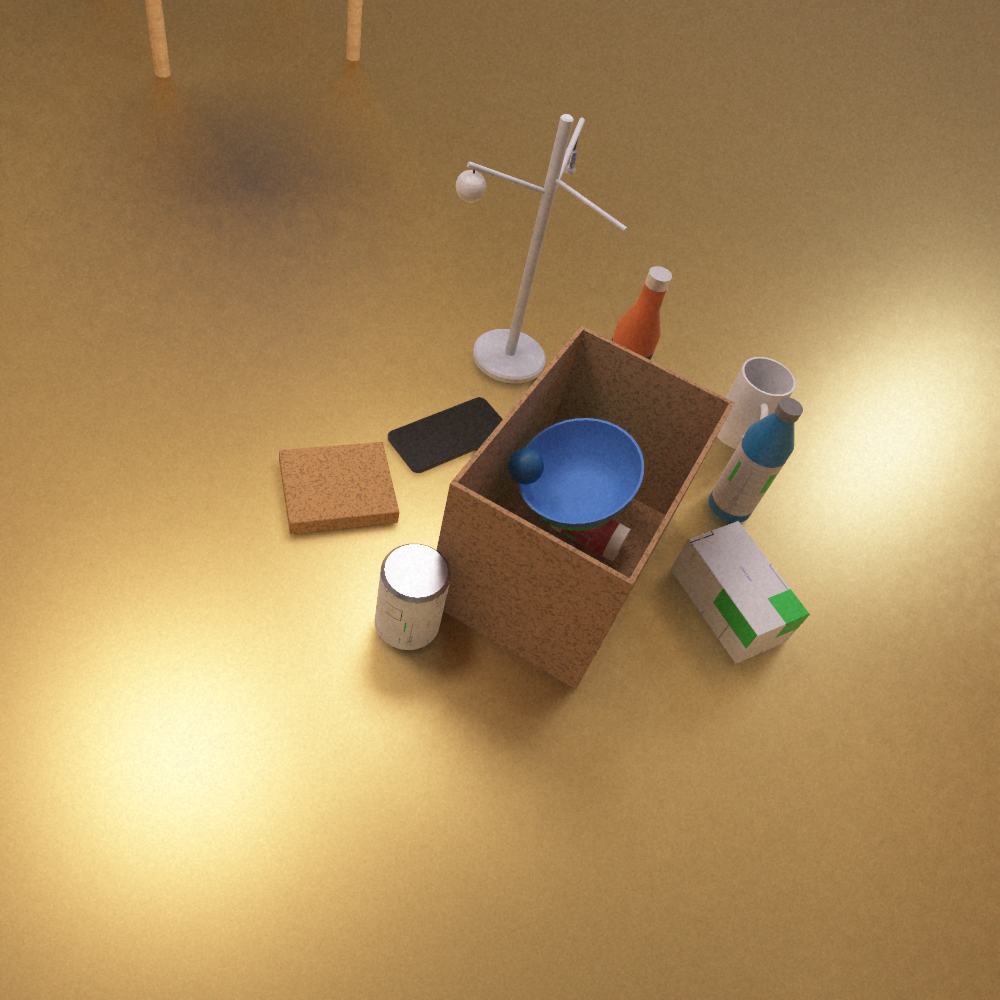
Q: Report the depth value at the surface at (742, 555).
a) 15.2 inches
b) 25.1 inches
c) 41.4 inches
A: c
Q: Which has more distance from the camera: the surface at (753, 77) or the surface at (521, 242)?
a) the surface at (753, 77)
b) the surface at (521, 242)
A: a
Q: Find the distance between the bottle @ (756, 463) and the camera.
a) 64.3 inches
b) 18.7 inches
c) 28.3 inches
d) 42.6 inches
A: d
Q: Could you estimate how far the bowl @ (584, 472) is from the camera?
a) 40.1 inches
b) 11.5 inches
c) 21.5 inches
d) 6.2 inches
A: a
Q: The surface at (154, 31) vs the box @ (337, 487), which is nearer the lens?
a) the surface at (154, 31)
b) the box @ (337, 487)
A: b
